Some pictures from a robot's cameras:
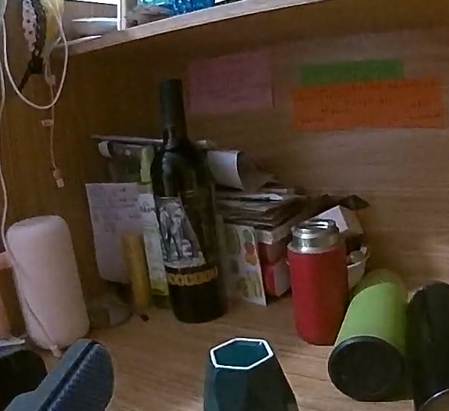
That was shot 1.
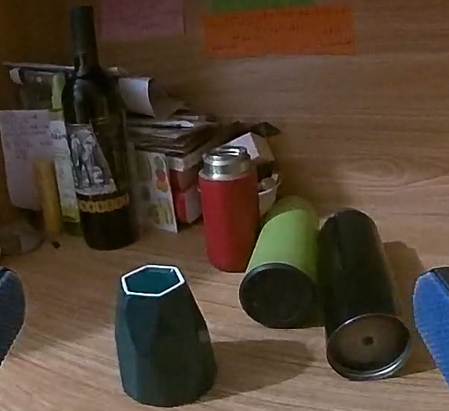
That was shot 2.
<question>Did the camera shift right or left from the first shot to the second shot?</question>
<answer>right</answer>
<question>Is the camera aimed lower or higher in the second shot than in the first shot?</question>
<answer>lower</answer>
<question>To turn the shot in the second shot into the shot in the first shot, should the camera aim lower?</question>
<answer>no</answer>
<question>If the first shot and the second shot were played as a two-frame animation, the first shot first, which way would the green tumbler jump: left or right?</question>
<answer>left</answer>
